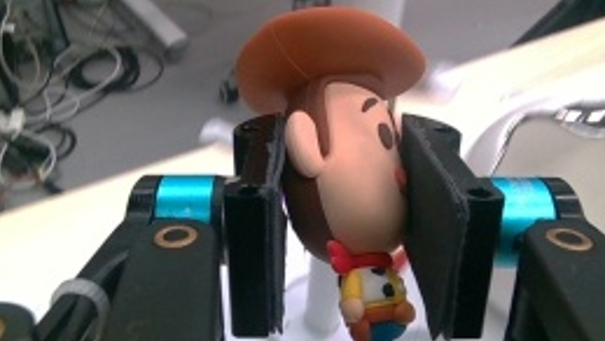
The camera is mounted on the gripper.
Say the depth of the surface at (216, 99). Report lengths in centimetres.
That's 140.5 centimetres.
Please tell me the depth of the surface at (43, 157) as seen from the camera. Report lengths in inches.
Around 48.1 inches.
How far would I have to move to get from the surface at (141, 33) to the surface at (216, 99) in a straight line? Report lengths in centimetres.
It comes to 40.7 centimetres.
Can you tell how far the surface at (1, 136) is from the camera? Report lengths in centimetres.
123.8 centimetres or so.
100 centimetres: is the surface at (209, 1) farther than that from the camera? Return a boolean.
True
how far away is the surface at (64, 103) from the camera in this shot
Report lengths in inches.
Looks like 53.3 inches.
